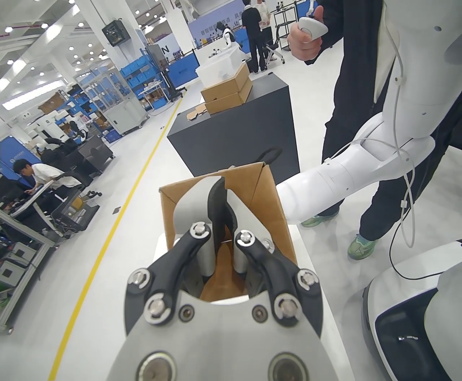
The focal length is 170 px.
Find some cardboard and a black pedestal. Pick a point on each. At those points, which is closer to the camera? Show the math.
Cardboard: pixel (233, 85), depth ≈ 84.7 cm
Black pedestal: pixel (209, 143), depth ≈ 105.1 cm
Comparison: 84.7 < 105.1
Closer to the camera: cardboard
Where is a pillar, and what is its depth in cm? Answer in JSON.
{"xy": [98, 13], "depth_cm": 379.1}
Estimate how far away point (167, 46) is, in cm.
566.1
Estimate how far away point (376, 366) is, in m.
0.666
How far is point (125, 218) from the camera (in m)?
2.207
